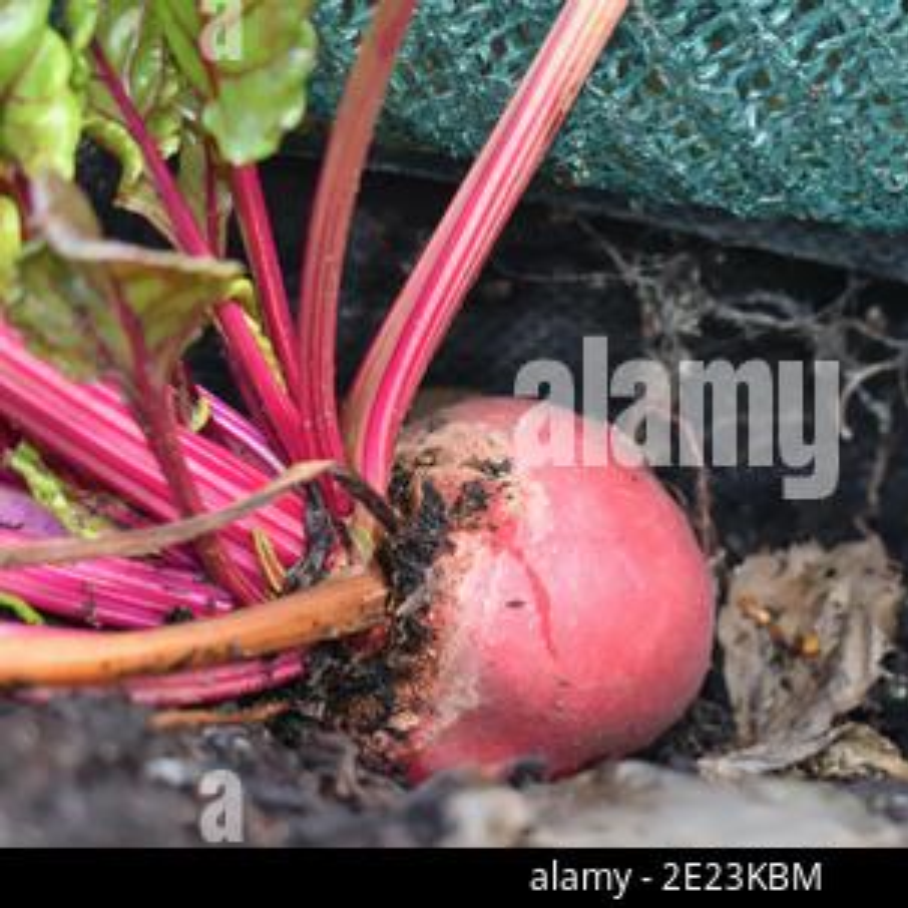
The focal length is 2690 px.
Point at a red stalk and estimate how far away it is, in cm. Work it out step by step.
Position in the image: (199, 248)
Endpoints: (94, 43), (299, 458)
Size in the image = √((299 - 94)² + (458 - 43)²) = 463 px
Actual size ≈ 8.8 cm
Distance from the camera = focal length · actual size / size in the image = 2690 · 8.8 / 463 = 51.1 cm
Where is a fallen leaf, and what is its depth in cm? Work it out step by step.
Position in the image: (804, 647)
Endpoints: (741, 774), (855, 542)
Size in the image = √((855 - 741)² + (774 - 542)²) = 258 px
Actual size ≈ 5.7 cm
Distance from the camera = focal length · actual size / size in the image = 2690 · 5.7 / 258 = 59.4 cm
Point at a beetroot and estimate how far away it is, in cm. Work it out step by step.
Position in the image: (545, 596)
Endpoints: (527, 401), (554, 774)
Size in the image = √((554 - 527)² + (774 - 401)²) = 374 px
Actual size ≈ 7.3 cm
Distance from the camera = focal length · actual size / size in the image = 2690 · 7.3 / 374 = 52.5 cm
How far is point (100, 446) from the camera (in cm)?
49.8
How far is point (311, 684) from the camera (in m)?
0.513
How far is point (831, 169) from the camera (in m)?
0.549
